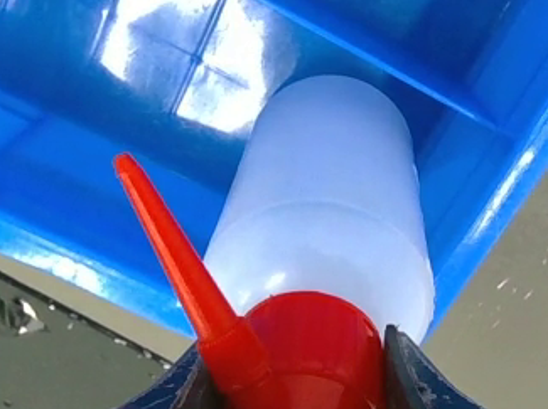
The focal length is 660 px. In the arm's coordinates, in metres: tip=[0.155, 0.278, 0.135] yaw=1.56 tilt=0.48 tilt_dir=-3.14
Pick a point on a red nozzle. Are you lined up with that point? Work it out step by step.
Red nozzle: pixel (297, 366)
Where the gripper would land: (308, 344)
Error right in the image ≈ -0.002 m
Error up in the image ≈ 0.012 m (measured parallel to the ground, though from here the point appears below the landing spot)
Image right, in the arm's axes = (cos(yaw), sin(yaw)) = (cos(1.56), sin(1.56)) = (0.011, 1.000)
Image up, in the arm's axes = (-sin(yaw), cos(yaw)) = (-1.000, 0.011)
Move = error right × image right + error up × image up = -0.002 × (0.011, 1.000) + 0.012 × (-1.000, 0.011) = (-0.012, -0.002) m
Goal = tip + move = (0.155, 0.278) + (-0.012, -0.002) = (0.143, 0.276) m
Distance to move = √((-0.012)² + (-0.002)²) = 0.012 m
Lined up (within 0.02 m)? 0.012 < 0.02, so yes
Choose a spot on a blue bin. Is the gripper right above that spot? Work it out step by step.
Blue bin: pixel (12, 14)
Where the gripper would land: (308, 344)
Error right in the image ≈ -0.108 m
Error up in the image ≈ 0.065 m
Image right, in the arm's axes = (cos(yaw), sin(yaw)) = (cos(1.56), sin(1.56)) = (0.011, 1.000)
Image up, in the arm's axes = (-sin(yaw), cos(yaw)) = (-1.000, 0.011)
Move = error right × image right + error up × image up = -0.108 × (0.011, 1.000) + 0.065 × (-1.000, 0.011) = (-0.066, -0.107) m
Goal = tip + move = (0.155, 0.278) + (-0.066, -0.107) = (0.089, 0.171) m
Distance to move = √((-0.066)² + (-0.107)²) = 0.126 m
Lined up (within 0.02 m)? 0.126 ≥ 0.02, so no
